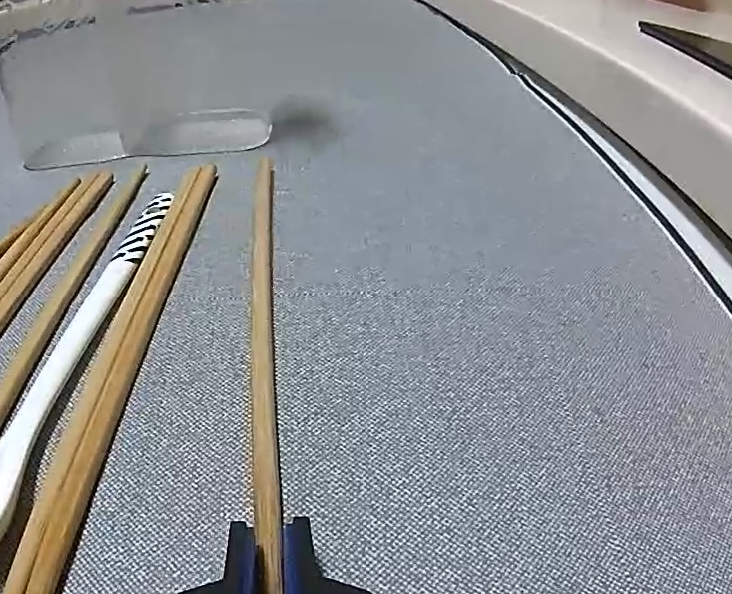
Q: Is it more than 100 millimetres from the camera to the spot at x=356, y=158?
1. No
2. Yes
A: 2
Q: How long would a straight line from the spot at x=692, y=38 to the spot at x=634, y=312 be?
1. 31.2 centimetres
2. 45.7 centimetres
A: 1
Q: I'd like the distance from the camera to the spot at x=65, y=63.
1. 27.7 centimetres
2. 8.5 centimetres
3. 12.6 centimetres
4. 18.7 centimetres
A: 1
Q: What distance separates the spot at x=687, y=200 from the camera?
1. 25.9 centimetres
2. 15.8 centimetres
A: 1
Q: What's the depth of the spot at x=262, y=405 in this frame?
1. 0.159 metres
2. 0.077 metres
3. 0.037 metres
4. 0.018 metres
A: 1
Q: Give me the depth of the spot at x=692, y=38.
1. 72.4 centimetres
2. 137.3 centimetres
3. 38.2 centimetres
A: 3
